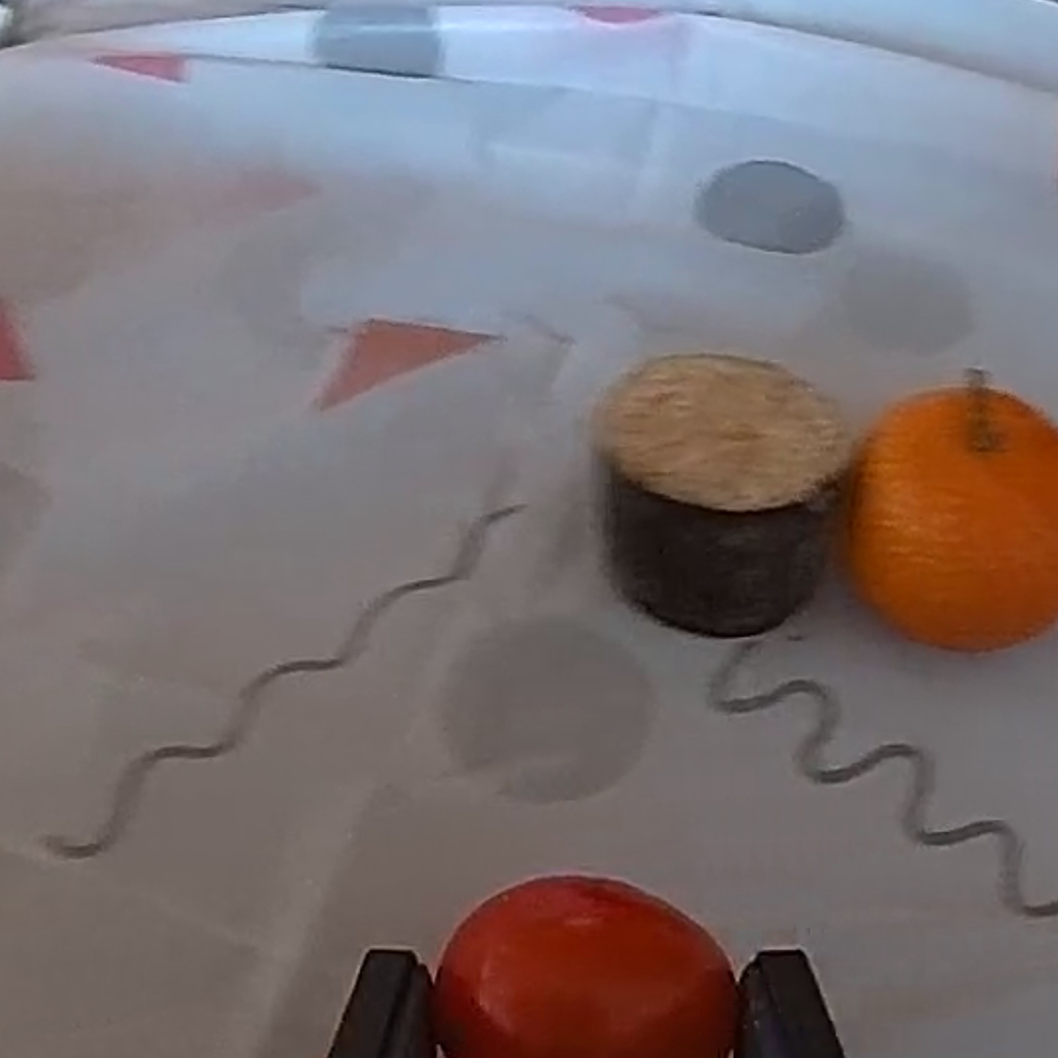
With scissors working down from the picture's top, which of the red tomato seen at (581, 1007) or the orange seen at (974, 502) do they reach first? the orange
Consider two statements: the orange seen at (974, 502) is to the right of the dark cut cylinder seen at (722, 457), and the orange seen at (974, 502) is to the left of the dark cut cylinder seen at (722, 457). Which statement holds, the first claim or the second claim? the first claim
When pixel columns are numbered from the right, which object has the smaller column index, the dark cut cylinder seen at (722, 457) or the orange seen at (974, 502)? the orange
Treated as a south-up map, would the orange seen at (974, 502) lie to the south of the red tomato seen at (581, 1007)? yes
